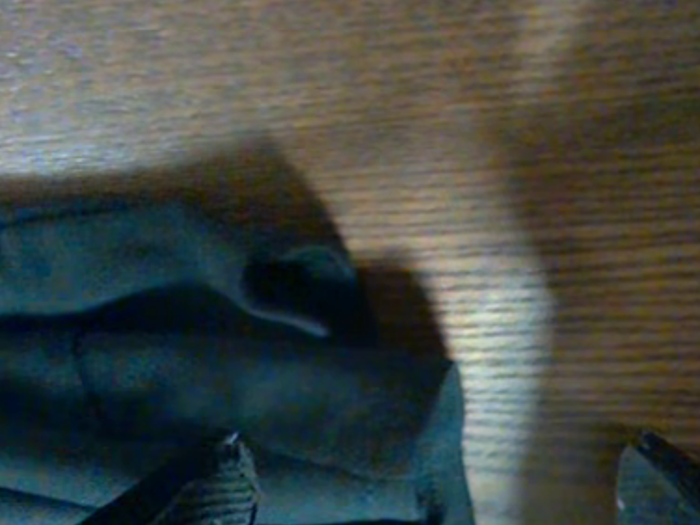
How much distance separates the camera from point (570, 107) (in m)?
0.09

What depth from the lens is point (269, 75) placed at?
10.2cm

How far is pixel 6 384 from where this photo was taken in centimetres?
13.5

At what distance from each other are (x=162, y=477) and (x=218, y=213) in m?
0.05

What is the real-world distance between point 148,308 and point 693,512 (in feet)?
0.33

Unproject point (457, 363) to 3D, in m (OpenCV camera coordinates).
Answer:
(0.021, 0.020, 0.118)

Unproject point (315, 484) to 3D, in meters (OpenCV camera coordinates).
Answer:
(-0.006, 0.043, 0.121)

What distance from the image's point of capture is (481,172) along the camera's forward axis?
10.1 cm

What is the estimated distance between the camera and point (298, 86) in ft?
0.33

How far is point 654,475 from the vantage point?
0.08 m

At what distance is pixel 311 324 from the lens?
11.8 centimetres

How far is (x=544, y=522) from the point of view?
0.13 m

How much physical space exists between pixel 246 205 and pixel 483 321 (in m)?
0.05

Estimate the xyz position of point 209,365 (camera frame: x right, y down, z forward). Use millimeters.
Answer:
(-27, 20, 123)

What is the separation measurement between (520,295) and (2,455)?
0.11 m

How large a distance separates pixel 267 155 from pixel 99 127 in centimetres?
3.0

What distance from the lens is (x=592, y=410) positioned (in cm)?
11.7

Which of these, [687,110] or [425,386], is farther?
[425,386]

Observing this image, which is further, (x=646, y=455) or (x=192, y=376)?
(x=192, y=376)

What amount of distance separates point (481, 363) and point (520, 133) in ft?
0.15

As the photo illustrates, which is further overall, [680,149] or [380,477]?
[380,477]
